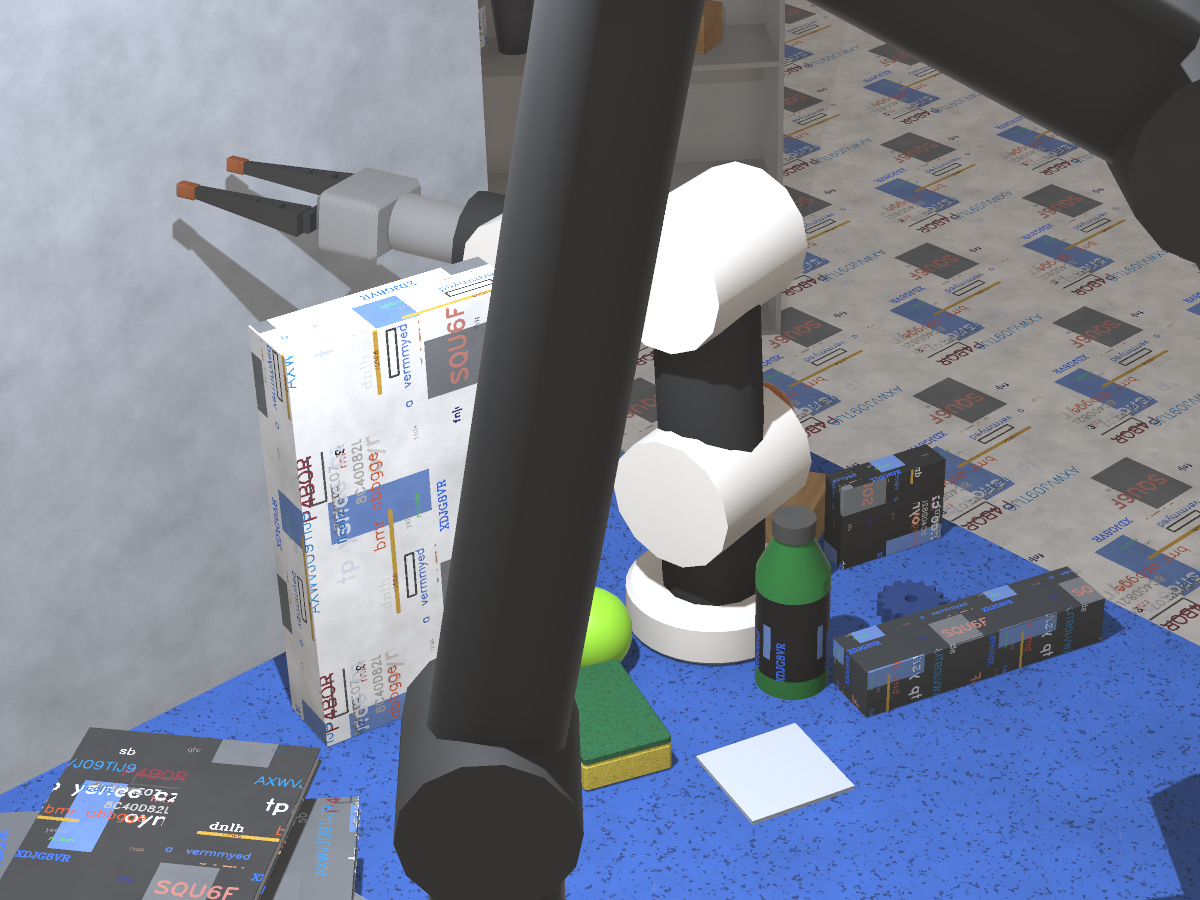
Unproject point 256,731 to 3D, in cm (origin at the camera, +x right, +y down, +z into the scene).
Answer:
(-23.8, 19.5, 164.8)

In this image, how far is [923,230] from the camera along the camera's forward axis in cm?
400.2

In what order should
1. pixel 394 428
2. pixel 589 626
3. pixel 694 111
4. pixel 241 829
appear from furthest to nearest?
pixel 694 111 > pixel 589 626 > pixel 394 428 > pixel 241 829

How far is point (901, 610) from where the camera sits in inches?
68.15

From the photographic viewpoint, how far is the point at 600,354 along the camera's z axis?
3.691ft

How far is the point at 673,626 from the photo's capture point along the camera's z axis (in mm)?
1689

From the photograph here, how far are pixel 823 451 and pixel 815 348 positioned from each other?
0.31m

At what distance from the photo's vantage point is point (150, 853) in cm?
140.0

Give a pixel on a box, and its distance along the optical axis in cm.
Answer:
(367, 483), 155.2 cm

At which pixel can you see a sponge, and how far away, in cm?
(617,727), 159.5 cm

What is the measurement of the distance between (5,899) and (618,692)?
1.475 ft

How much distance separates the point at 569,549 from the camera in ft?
3.88

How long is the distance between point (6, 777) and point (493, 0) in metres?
1.75

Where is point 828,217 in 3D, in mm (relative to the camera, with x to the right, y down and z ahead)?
(390, -397, 4056)

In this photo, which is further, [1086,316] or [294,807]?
[1086,316]

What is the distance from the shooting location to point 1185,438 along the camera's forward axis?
339.4 cm

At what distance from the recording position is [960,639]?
1.65 metres

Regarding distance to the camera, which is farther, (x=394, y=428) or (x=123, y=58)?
(x=123, y=58)

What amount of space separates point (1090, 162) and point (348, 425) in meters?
2.93
